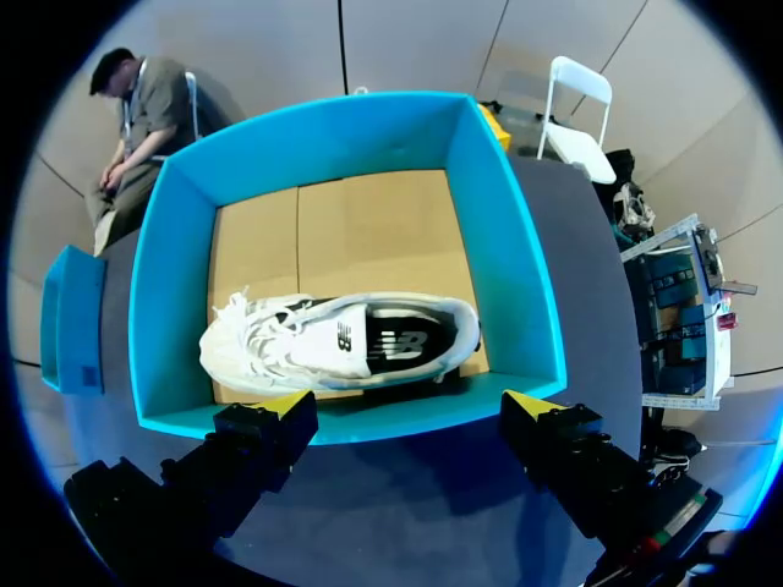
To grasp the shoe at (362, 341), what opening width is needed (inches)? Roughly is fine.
3 in

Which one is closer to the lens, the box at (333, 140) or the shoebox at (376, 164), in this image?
the box

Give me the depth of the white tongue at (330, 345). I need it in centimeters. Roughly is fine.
18 cm

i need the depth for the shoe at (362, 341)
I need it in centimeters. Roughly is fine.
18 cm

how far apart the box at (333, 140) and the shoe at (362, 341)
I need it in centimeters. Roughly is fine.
23 cm

